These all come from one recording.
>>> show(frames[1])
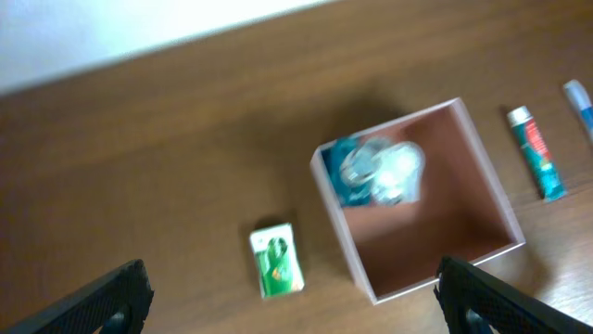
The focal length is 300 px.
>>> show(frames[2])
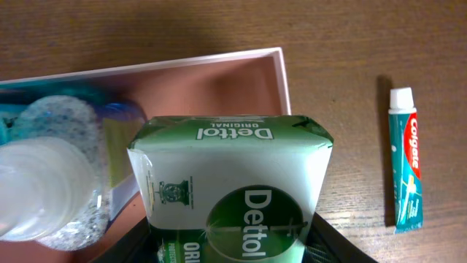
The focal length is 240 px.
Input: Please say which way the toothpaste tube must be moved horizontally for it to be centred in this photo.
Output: left
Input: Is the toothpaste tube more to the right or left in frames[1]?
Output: right
